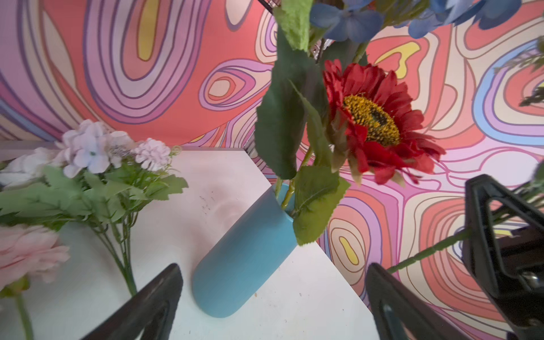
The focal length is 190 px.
<question>For a loop over y counting up from 0 in top-left-origin pixel coordinates, which is reached first, the green leaf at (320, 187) or the blue vase?
A: the blue vase
B: the green leaf</question>
<answer>B</answer>
<question>If the two objects were slid sideways until they lined up along the camera's line of sight, which would be blocked from view, the green leaf or the blue vase?
A: the blue vase
B: the green leaf</question>
<answer>A</answer>
<question>If this photo were turned upside down, which would then appear higher in it: the blue vase or the green leaf?
A: the green leaf
B: the blue vase</question>
<answer>B</answer>
